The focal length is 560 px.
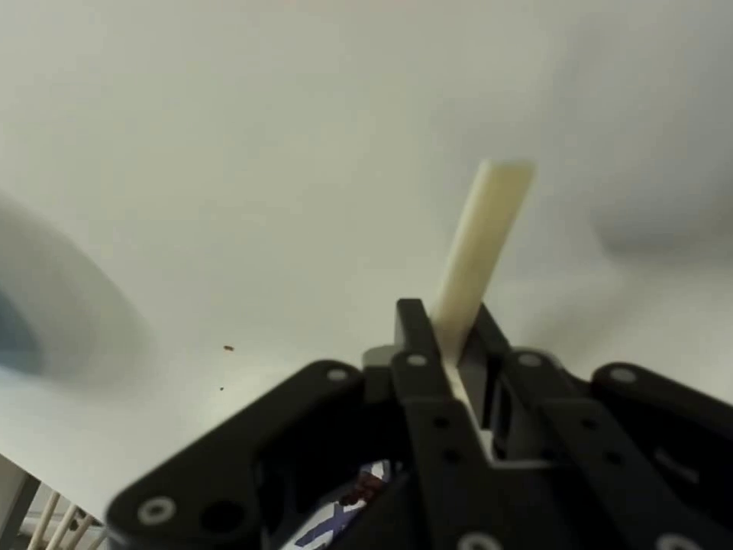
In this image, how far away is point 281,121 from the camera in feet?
0.573

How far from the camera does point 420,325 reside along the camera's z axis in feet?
0.489

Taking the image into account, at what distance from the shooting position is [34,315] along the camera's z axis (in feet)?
1.004

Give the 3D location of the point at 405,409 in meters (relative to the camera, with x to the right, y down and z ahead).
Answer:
(0.007, 0.025, 0.102)

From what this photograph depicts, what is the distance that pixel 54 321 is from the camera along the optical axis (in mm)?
304

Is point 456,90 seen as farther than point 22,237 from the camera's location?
No

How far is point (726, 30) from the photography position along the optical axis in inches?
5.12

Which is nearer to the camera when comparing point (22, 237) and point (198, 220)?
point (198, 220)

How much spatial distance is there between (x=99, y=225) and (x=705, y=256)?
22.4 centimetres

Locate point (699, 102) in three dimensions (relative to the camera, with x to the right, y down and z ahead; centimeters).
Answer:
(8.1, -4.2, 14.2)

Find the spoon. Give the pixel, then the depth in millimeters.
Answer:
(485, 237), 147 millimeters

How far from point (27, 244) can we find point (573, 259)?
23.9 centimetres

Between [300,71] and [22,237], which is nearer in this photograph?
[300,71]

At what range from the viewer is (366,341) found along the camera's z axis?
243mm

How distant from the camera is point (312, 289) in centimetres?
22.8

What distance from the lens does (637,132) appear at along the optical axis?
0.151m

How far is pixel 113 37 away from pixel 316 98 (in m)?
0.066

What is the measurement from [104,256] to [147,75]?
0.105 meters
